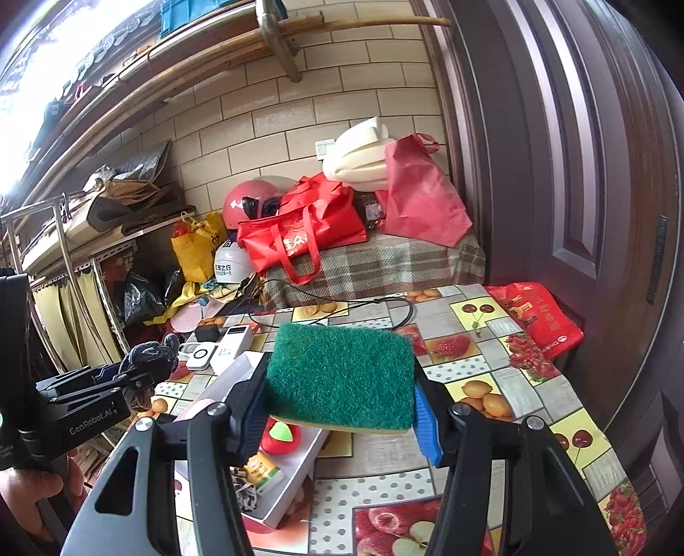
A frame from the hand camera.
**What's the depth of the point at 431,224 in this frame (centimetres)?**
74.0 centimetres

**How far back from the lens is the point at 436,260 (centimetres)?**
78.0 centimetres

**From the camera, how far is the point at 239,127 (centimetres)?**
96.3 centimetres

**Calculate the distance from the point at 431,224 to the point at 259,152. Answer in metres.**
0.797 metres

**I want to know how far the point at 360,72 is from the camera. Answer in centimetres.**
85.6 centimetres

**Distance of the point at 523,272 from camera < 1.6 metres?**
yes

